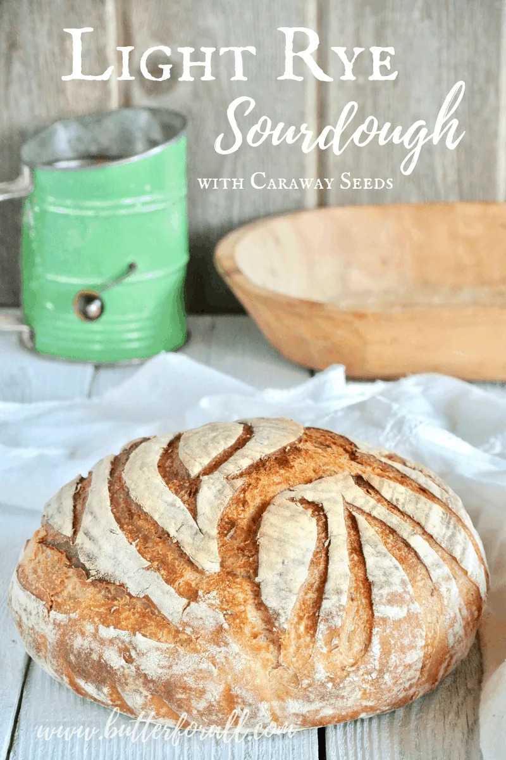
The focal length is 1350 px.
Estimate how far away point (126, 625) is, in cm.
66.8
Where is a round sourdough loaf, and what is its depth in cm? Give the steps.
Pixel: (252, 577)
Endpoints: (12, 581), (487, 574)
Size in the image = √((487 - 12)² + (581 - 574)²) = 475 px
True size ≈ 24.0 cm
Distance = focal length · true size / size in the image = 1350 · 24.0 / 475 = 68.2 cm
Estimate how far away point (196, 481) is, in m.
0.715
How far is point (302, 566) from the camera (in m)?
0.671
